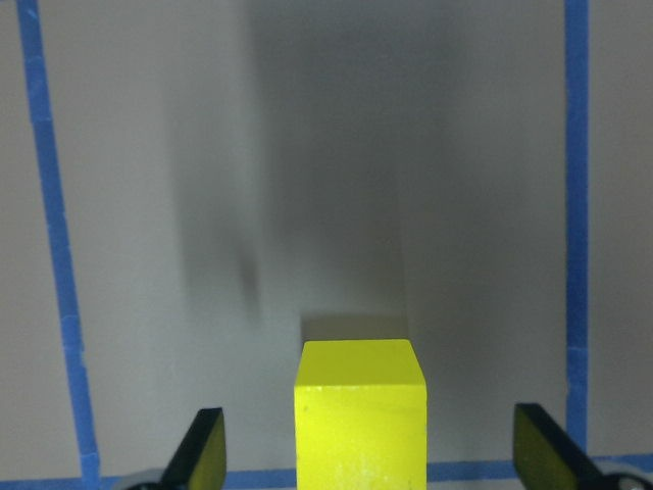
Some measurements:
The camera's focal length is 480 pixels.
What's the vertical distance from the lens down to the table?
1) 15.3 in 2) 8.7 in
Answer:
2) 8.7 in
